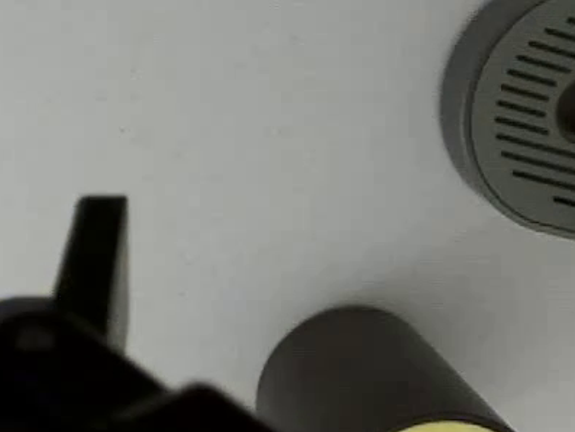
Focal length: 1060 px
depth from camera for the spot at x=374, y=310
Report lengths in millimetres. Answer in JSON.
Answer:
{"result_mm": 488}
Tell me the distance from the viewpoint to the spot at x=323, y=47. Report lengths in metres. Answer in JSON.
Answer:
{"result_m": 0.441}
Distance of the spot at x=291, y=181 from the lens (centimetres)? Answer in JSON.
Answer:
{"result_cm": 45.7}
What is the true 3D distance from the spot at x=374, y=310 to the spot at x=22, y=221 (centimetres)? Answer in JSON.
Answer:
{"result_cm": 16.2}
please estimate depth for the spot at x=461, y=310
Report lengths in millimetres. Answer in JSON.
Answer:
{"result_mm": 500}
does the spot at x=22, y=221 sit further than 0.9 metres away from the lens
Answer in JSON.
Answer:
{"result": false}
